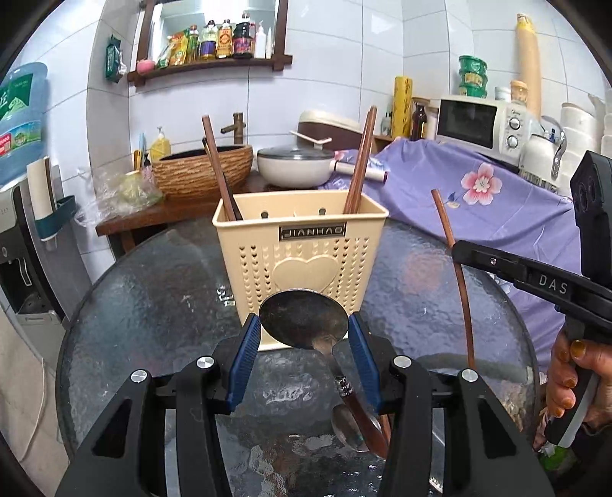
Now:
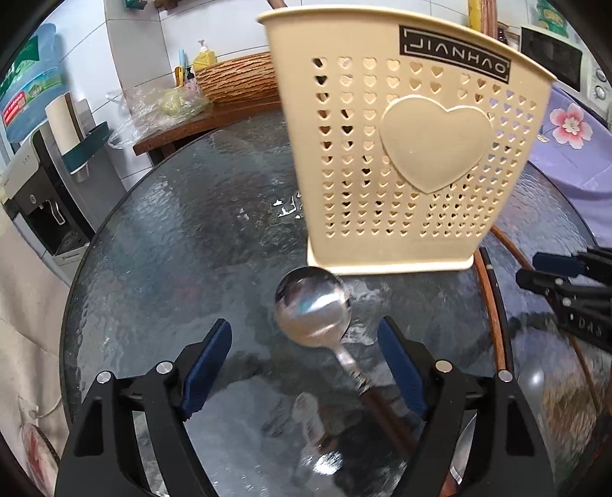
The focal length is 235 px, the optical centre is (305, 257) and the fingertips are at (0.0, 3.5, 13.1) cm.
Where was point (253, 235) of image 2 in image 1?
[206, 325]
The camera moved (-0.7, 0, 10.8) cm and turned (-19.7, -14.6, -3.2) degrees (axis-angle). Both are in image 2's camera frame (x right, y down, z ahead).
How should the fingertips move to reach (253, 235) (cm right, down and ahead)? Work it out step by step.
Same point in image 1: (206, 325)
Lens distortion: too large to triangulate
Depth ≈ 20.1 cm
Right of the camera ≈ -4.6 cm
Down from the camera ≈ -1.9 cm
From the fingertips = (right, down, depth) − fingertips = (-4.6, -1.9, 20.1) − (0.0, 3.5, 13.1) = (-4.6, -5.4, 7.0) cm
Would the fingertips close on that exact spot? no
